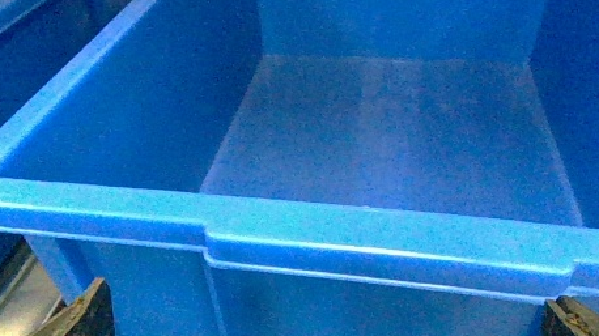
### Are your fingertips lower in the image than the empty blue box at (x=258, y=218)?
yes

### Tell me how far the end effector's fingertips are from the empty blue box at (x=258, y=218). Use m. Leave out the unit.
0.075

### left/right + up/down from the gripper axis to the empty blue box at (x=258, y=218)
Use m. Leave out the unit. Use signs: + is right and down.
[-0.016, 0.024]

